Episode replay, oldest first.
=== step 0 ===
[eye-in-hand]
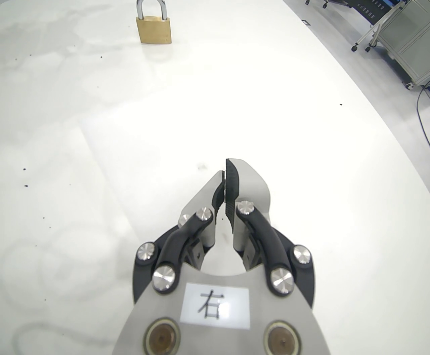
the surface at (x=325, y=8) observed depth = 2.078m
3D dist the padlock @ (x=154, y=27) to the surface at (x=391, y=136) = 0.408m
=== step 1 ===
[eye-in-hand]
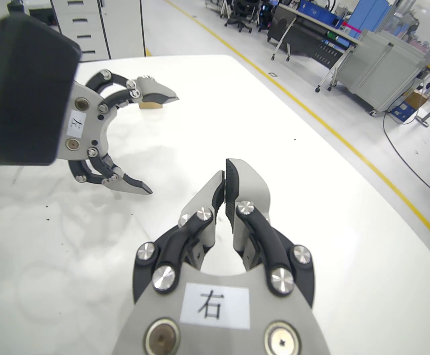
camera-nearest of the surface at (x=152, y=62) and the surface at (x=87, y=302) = the surface at (x=87, y=302)
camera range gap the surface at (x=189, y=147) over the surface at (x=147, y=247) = 0.211m
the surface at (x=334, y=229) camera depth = 0.235m
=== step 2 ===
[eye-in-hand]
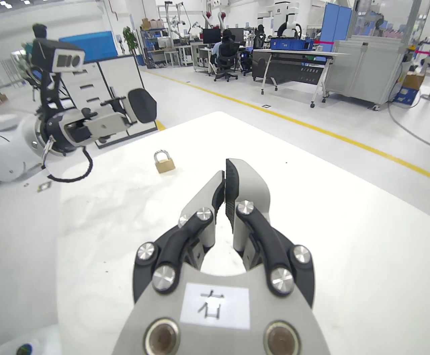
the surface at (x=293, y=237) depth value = 0.256m
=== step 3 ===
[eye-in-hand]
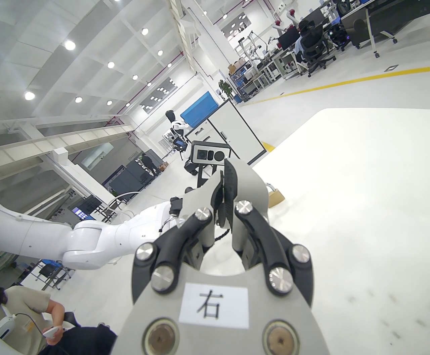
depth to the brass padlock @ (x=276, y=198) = 0.361m
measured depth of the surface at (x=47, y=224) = 0.382m
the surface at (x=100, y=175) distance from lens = 5.933m
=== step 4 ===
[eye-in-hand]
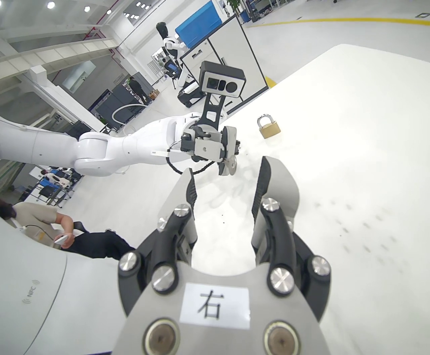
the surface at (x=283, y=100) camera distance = 0.440m
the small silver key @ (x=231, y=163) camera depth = 0.250m
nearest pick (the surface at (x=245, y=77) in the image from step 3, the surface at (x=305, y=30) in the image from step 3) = the surface at (x=305, y=30) in the image from step 3
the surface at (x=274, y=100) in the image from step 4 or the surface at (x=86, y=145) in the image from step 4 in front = the surface at (x=86, y=145) in the image from step 4
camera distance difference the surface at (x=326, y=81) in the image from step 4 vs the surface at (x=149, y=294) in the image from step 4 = 0.329m
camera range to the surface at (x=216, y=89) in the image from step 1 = 0.401m
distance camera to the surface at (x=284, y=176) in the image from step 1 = 0.279m
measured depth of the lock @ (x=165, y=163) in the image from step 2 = 0.410m
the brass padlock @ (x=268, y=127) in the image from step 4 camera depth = 0.377m
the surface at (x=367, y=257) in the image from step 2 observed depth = 0.218m
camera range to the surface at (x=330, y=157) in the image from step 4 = 0.266m
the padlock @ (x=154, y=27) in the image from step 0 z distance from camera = 0.220m
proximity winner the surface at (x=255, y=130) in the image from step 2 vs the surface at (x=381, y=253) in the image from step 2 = the surface at (x=381, y=253) in the image from step 2
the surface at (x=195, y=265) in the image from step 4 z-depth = 0.300m
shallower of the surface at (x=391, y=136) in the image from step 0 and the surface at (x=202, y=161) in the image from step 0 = the surface at (x=202, y=161) in the image from step 0
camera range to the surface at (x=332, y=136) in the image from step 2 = 1.688m
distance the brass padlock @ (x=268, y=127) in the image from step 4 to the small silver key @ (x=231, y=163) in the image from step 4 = 0.182m
